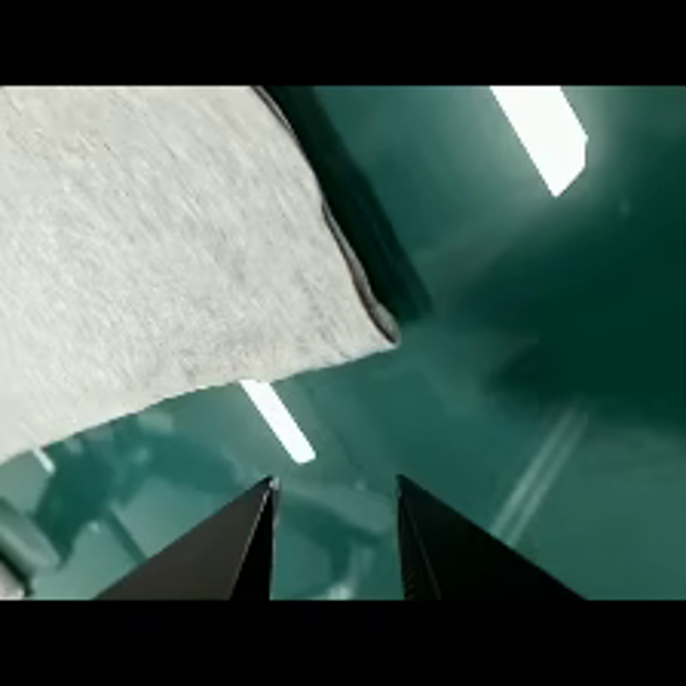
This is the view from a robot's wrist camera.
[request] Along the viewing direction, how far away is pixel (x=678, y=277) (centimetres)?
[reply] 14.0 centimetres.
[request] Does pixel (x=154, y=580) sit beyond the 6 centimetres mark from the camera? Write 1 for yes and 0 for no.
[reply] 1
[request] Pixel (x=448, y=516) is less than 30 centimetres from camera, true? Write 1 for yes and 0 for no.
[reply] 1
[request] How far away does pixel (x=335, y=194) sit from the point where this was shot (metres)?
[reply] 0.173 metres.
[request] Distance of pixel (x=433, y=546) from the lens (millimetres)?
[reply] 127 millimetres.
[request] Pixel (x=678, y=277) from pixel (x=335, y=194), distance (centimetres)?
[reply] 7.8 centimetres.
